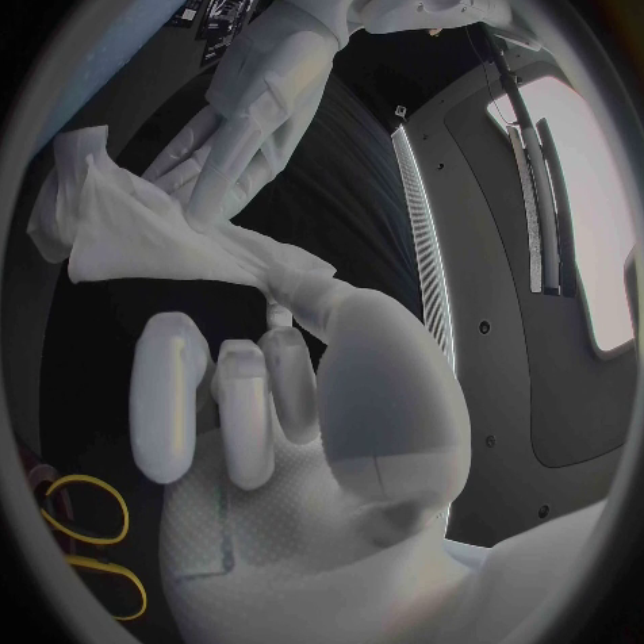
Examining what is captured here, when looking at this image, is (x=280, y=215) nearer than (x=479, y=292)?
Yes

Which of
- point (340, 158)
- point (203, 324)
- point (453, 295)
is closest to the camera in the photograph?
point (203, 324)

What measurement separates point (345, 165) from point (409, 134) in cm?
148.5

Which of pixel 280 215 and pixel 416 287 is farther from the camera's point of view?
pixel 416 287

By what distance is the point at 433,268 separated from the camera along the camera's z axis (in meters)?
1.332

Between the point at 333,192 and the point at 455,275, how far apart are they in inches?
41.86

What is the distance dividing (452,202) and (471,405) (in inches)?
51.34

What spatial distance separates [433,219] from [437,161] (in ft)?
1.789

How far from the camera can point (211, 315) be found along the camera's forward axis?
43.9cm

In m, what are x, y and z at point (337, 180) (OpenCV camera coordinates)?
(0.087, -0.608, 0.863)

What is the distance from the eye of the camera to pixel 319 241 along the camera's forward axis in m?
0.731

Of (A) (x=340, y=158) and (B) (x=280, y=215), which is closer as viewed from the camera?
(B) (x=280, y=215)

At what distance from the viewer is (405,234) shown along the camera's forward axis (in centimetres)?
136.8

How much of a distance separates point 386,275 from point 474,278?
2.383 ft

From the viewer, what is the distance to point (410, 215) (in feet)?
5.019

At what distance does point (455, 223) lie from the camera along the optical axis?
1.185m

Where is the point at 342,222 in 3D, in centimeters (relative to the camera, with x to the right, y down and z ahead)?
(10.5, -39.4, 84.6)

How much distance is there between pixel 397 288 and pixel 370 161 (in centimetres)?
82.7

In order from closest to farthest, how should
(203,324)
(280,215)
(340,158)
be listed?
(203,324) < (280,215) < (340,158)

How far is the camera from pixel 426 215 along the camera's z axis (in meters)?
1.398

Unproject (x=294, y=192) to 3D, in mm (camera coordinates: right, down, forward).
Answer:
(-111, -424, 667)

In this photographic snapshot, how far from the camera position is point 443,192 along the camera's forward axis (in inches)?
50.03

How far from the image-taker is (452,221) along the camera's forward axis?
120.5 cm
